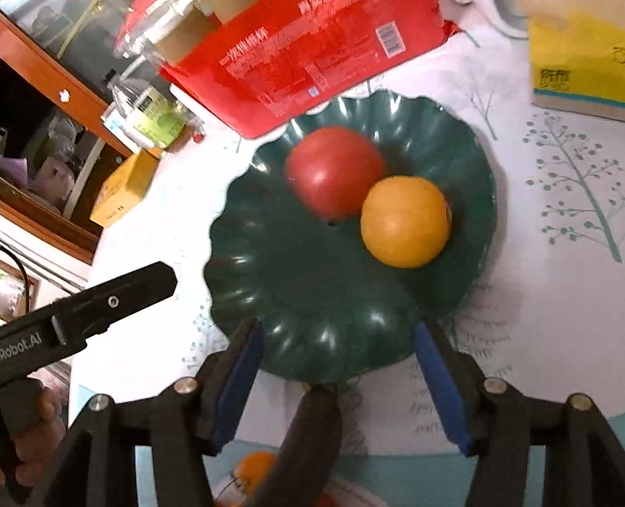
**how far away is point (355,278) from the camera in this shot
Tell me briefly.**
The depth of point (355,278) is 212 mm.

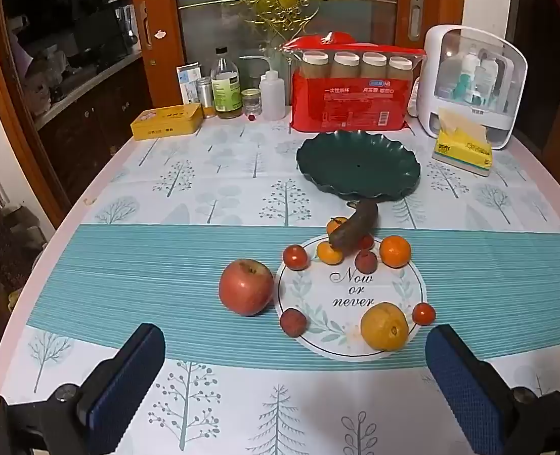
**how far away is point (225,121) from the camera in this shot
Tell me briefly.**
The depth of point (225,121) is 794 mm.

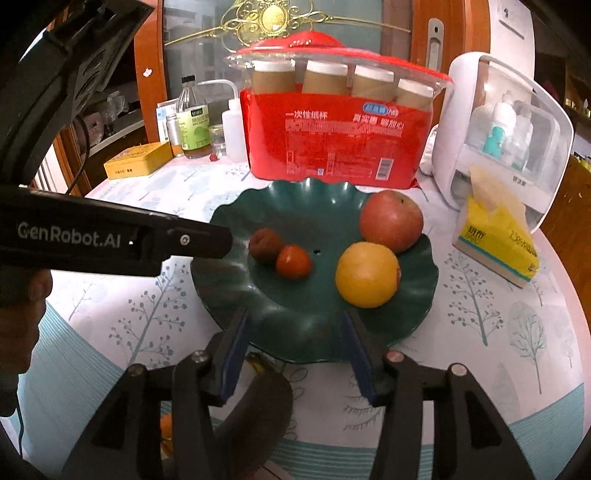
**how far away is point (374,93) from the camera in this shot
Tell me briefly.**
The depth of point (374,93) is 230 mm.

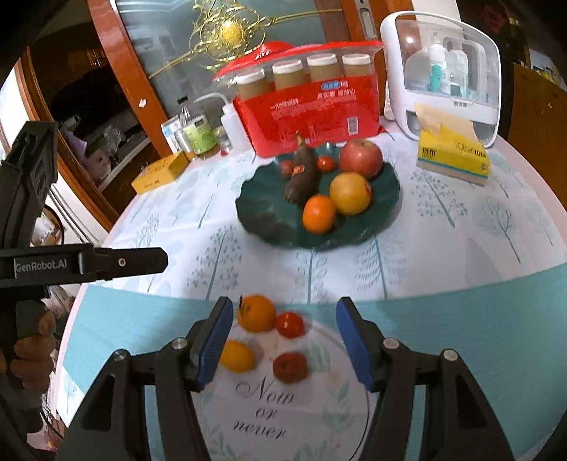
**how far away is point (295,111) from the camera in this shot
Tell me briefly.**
The depth of point (295,111) is 348 mm.

